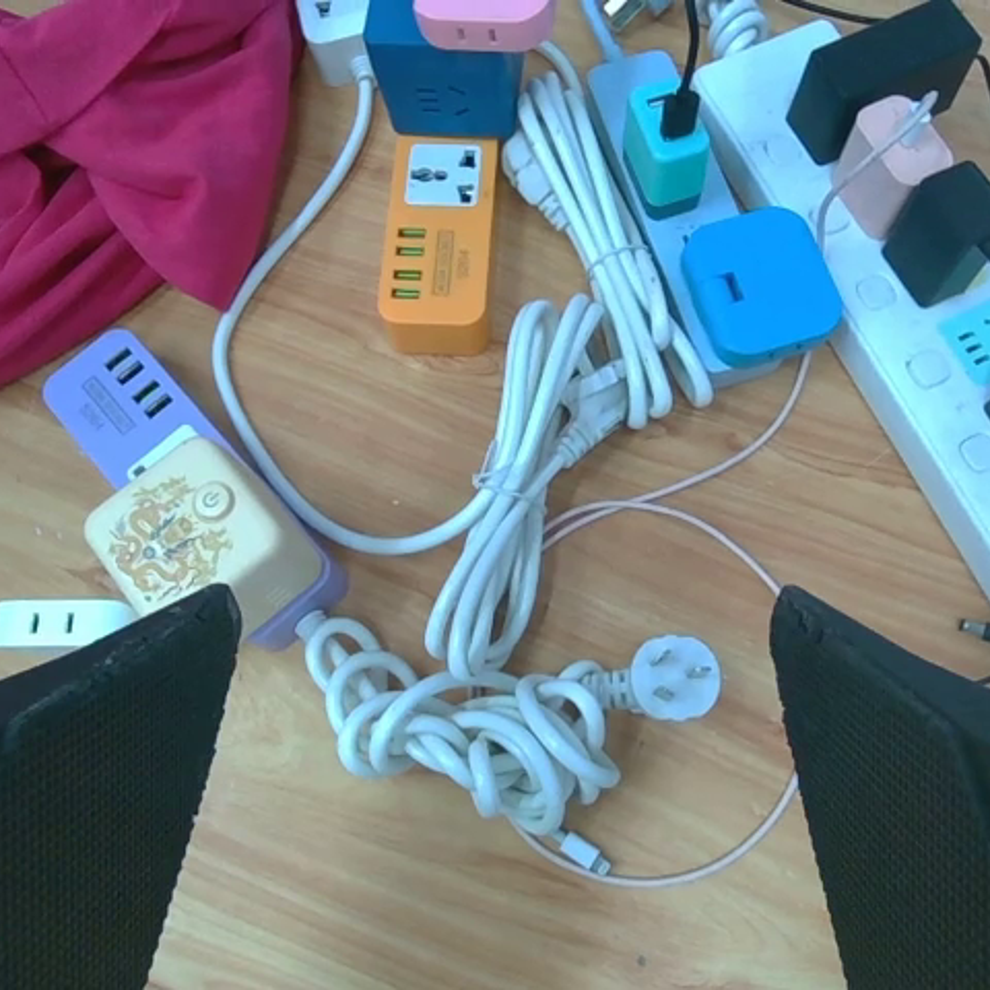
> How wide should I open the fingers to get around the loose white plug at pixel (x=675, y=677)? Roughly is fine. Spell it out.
four centimetres
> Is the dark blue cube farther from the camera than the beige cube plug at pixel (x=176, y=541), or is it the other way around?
the dark blue cube
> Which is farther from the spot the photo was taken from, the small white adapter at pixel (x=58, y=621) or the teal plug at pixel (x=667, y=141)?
the teal plug
